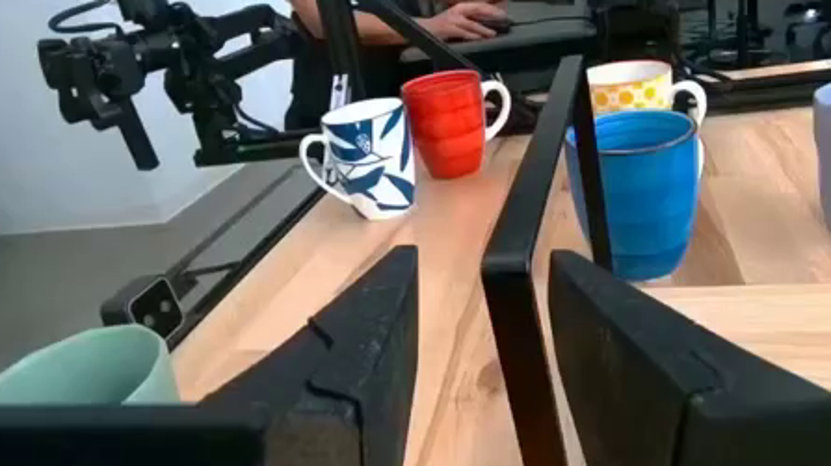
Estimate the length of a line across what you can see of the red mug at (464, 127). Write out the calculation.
Physical size ≈ 11.5 cm
Edges: (449, 71), (476, 170)
Size in the image = √((476 - 449)² + (170 - 71)²) = 103 px
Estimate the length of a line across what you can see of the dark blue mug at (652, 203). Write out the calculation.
Physical size ≈ 11.8 cm
Edges: (645, 111), (659, 275)
Size in the image = √((659 - 645)² + (275 - 111)²) = 165 px
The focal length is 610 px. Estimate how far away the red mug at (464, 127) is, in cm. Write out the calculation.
Depth = focal length · physical size / size in the image = 610 · 11.5 / 103 = 68.1 cm
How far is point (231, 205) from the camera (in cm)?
323.1
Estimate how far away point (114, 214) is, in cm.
317.4
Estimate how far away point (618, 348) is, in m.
0.074
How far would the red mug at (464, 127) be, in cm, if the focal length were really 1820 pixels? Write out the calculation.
Depth = focal length · physical size / size in the image = 1820 · 11.5 / 103 = 203.2 cm
